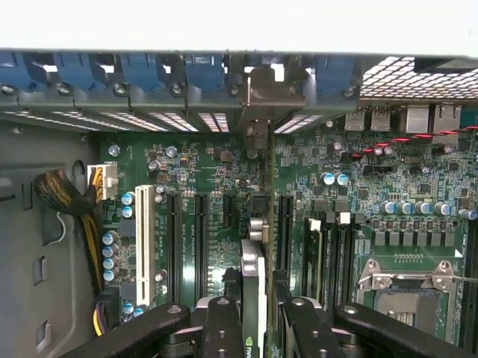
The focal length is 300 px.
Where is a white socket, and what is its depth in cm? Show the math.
Position in the image: (146, 247)
Edges: (144, 185), (144, 305)
Size in the image = 305 - 185 = 120 px
True size: about 8.7 cm
Depth = focal length * true size / size in the image = 300 * 8.7 / 120 = 21.8 cm
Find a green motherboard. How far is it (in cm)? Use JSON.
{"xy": [217, 187], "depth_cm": 21.7}
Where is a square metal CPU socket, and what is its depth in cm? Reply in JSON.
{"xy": [410, 286], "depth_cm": 22.2}
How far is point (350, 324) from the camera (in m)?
0.095
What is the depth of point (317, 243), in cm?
20.2
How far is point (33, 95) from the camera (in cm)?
10.5
